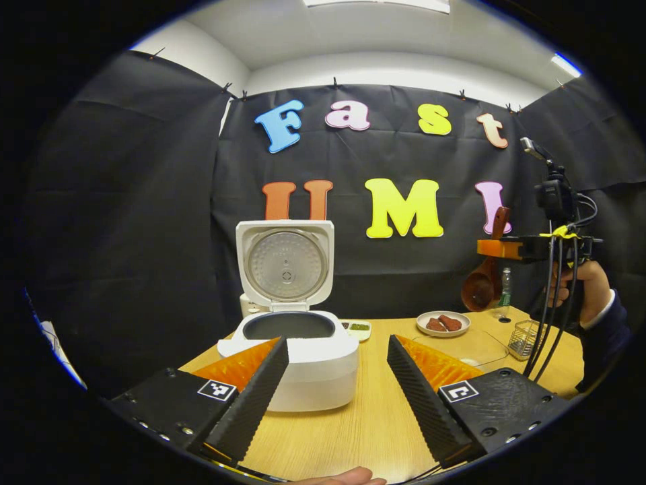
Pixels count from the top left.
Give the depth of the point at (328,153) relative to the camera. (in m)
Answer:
0.93m.
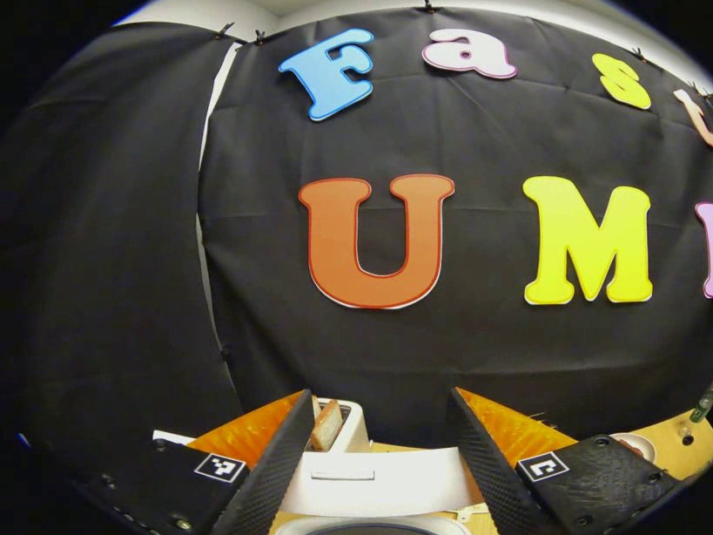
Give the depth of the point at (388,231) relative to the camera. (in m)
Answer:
0.54m.
